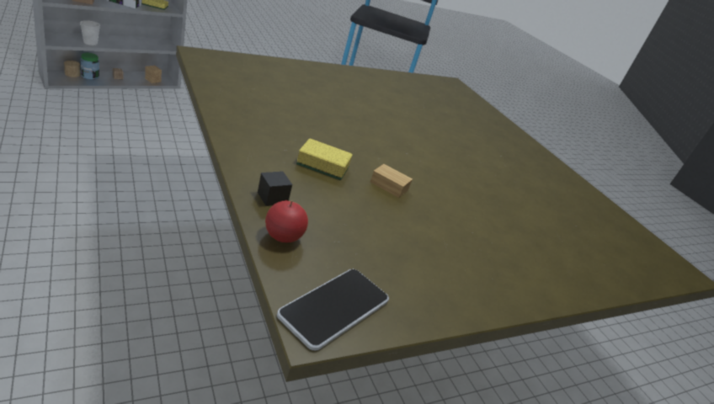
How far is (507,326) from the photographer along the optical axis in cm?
75.9

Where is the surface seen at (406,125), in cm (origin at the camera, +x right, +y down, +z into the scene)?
(12.6, -19.5, 128.7)

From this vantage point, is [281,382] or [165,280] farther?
[165,280]

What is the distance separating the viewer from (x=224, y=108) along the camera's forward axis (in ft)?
3.610

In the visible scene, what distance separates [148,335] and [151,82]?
5.039 feet

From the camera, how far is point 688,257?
246.0 centimetres

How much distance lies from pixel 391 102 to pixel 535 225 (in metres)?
0.557

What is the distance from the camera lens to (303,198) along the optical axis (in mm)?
895

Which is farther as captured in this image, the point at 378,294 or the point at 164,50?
the point at 164,50

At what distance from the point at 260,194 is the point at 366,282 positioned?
0.252 metres

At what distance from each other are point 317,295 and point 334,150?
1.270 feet

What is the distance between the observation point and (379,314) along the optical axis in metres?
0.708

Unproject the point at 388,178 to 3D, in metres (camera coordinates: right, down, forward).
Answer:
(0.062, -0.047, 0.981)

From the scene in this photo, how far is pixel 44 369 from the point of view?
1.151m

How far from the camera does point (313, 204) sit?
0.889 meters

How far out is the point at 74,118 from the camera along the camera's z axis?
2035mm

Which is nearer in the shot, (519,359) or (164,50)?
(519,359)

